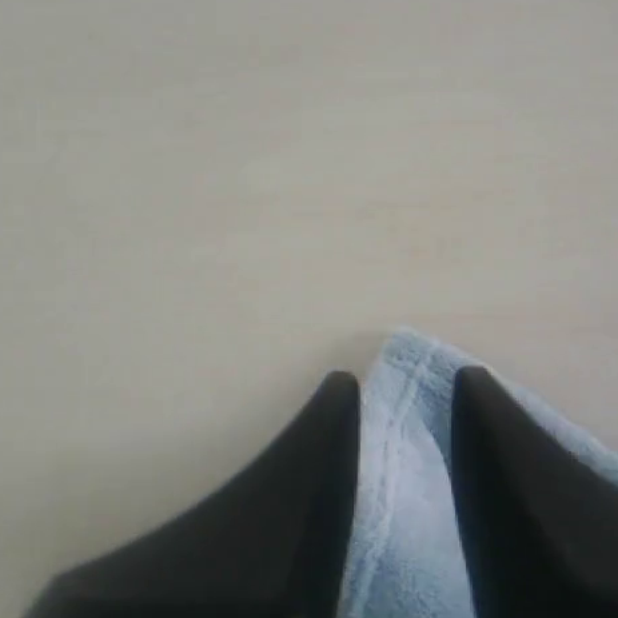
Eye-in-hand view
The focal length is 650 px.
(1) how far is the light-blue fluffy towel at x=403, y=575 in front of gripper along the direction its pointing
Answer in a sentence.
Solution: Depth-wise, along the approach, the light-blue fluffy towel at x=403, y=575 lies in front of the fingers by 0.098 m.
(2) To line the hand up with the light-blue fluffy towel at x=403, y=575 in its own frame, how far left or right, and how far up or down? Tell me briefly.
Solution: You'd move 0.003 m to the left and 0.129 m down.
